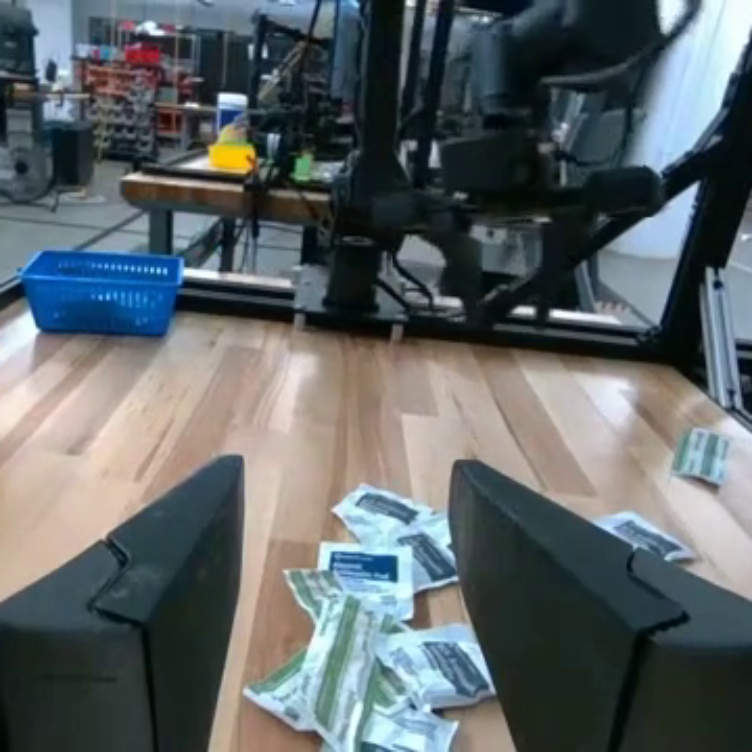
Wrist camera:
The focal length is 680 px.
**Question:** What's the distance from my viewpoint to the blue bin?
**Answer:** ~25.9 inches

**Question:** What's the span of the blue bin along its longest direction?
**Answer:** ~5.5 inches

